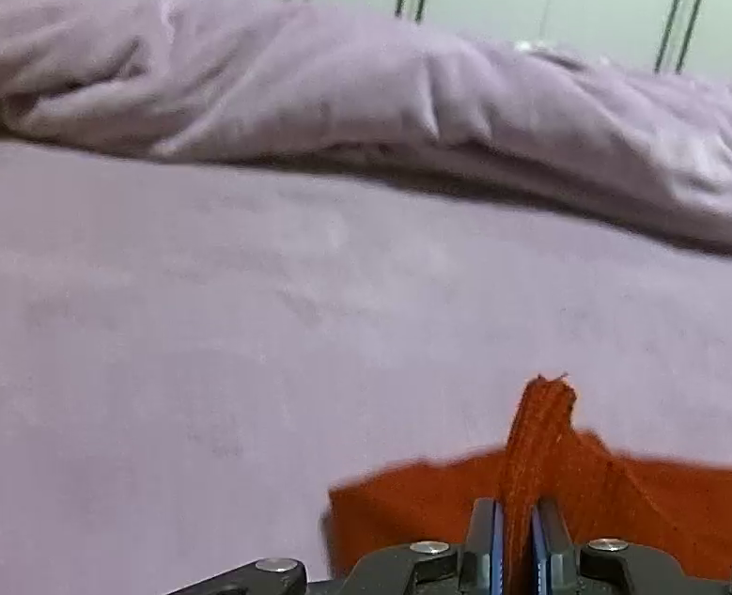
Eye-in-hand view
Of the surface at (x=559, y=111) and the surface at (x=40, y=314), nearest the camera position is the surface at (x=40, y=314).
The surface at (x=641, y=159) has a depth from the camera of 721 millimetres.
In camera coordinates, the surface at (x=626, y=333) has a depth of 549 millimetres.
The camera is separated from the surface at (x=253, y=268) by 583 millimetres.
Taking depth into account, the surface at (x=626, y=333) and the surface at (x=559, y=111) are 300 millimetres apart.
Between the surface at (x=586, y=170) and the surface at (x=206, y=384), the one that lies farther from the camera is the surface at (x=586, y=170).
The surface at (x=40, y=314) lies at a distance from the surface at (x=206, y=384) of about 156 millimetres.
